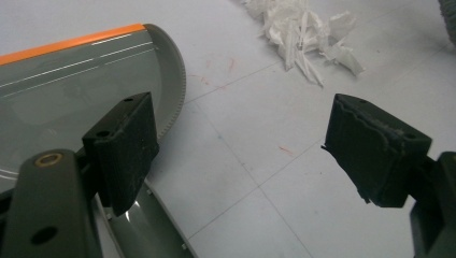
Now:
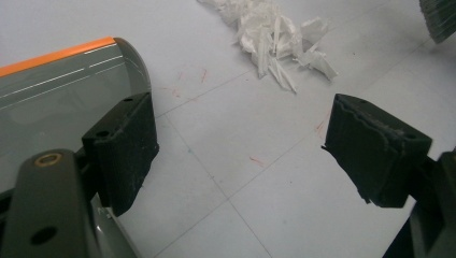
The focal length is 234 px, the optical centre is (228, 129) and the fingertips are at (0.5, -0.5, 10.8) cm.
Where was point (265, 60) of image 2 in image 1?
[292, 53]
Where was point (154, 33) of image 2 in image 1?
[182, 22]
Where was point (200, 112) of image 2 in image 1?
[229, 100]
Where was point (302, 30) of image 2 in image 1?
[331, 24]
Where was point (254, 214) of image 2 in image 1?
[285, 203]
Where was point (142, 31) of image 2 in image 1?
[171, 20]
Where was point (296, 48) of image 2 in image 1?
[323, 43]
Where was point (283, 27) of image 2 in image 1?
[310, 21]
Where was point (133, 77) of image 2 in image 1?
[164, 64]
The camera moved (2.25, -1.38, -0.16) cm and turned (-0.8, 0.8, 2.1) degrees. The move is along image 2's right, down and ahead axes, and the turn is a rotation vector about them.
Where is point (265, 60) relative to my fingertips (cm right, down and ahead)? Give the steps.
Same point in image 1: (292, 53)
Lens distortion: small
With the camera's turn undone = (292, 53) rotated by (0.8, -0.8, -2.1) degrees = (286, 47)
Parallax in x = 286 - 265 = 21 px
Pixels from centre = 286 - 228 = 58 px
Depth = (focal length * move right - pixels from centre * move ahead) / parallax = (234 * 2.25 - 58 * (-0.16)) / 21 = (526.5 - (-9.28)) / 21 = 535.78 / 21 = 25.5 cm
Right of the camera = (x - centre x) * depth / focal length = (265 - 228) * 25.5 / 234 = 4.0 cm
Down from the camera = (y - centre y) * depth / focal length = (60 - 129) * 25.5 / 234 = -7.5 cm
From the fingertips = (right, down, depth) - fingertips = (4.0, -7.5, 25.5) - (0.5, -0.5, 10.8) = (3.5, -7.0, 14.7) cm
If I closed now, would that point be between the fingertips? no
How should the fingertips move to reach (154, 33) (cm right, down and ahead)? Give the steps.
Same point in image 1: (182, 22)
Lens distortion: small
With the camera's turn undone = (182, 22) rotated by (0.8, -0.8, -2.1) degrees = (174, 20)
Parallax in x = 174 - 154 = 20 px
Pixels from centre = 174 - 228 = -54 px
Depth = (focal length * move right - pixels from centre * move ahead) / parallax = (234 * 2.25 - (-54) * (-0.16)) / 20 = (526.5 - 8.64) / 20 = 517.86 / 20 = 25.9 cm
Right of the camera = (x - centre x) * depth / focal length = (154 - 228) * 25.9 / 234 = -8.2 cm
Down from the camera = (y - centre y) * depth / focal length = (33 - 129) * 25.9 / 234 = -10.6 cm
From the fingertips = (right, down, depth) - fingertips = (-8.2, -10.6, 25.9) - (0.5, -0.5, 10.8) = (-8.7, -10.1, 15.1) cm
If I closed now, would that point be between the fingertips? no
